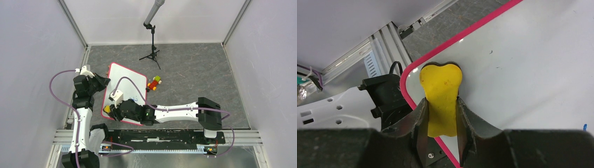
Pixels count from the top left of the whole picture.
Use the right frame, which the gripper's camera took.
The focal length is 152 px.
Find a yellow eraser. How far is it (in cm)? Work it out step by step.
Pixel: (441, 78)
Opposite edges: (441, 64), (441, 135)
Span in the image = 135 - 64 = 71 px
True span ≈ 6.6 cm
Depth = focal length · true span / span in the image = 152 · 6.6 / 71 = 14.1 cm
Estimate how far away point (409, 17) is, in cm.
47.7
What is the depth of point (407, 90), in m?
0.150
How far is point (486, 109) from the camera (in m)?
0.158
